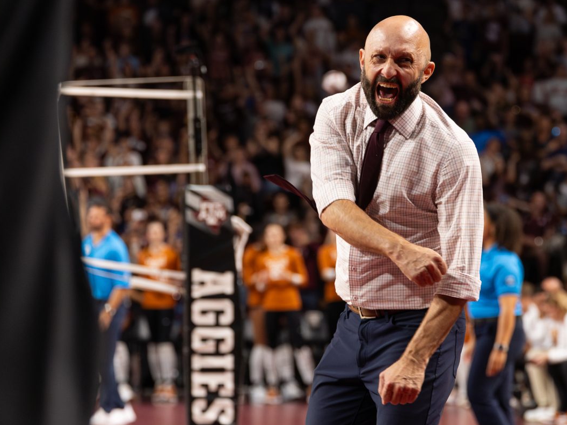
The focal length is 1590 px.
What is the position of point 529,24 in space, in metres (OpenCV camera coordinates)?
(4.19, -3.21, 27.16)

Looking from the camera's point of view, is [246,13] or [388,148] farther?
[246,13]

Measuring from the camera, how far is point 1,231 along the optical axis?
4.99 feet

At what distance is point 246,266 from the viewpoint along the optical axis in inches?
702

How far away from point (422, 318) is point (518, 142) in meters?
18.8

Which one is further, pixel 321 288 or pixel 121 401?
pixel 321 288

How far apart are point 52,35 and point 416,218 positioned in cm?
326

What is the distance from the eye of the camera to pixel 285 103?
2500cm

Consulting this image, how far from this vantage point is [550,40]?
26496mm

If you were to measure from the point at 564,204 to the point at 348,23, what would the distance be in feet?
22.3

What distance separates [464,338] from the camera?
499cm

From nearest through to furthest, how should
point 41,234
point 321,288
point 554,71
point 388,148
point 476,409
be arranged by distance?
point 41,234
point 388,148
point 476,409
point 321,288
point 554,71

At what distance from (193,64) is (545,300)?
7024 millimetres

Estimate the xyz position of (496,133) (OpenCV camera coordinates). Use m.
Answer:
(3.10, -1.15, 23.14)

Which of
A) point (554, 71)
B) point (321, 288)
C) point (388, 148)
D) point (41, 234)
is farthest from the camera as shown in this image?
point (554, 71)

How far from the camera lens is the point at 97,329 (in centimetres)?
160

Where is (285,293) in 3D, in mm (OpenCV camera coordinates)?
(27, 888, 17530)

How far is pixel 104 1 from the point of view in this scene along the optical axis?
27.5 meters

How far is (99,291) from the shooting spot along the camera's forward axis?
561 inches

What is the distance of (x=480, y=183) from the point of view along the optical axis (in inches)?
180

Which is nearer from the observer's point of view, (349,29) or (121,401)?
(121,401)

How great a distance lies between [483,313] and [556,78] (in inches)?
591

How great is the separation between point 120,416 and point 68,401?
12.8 meters
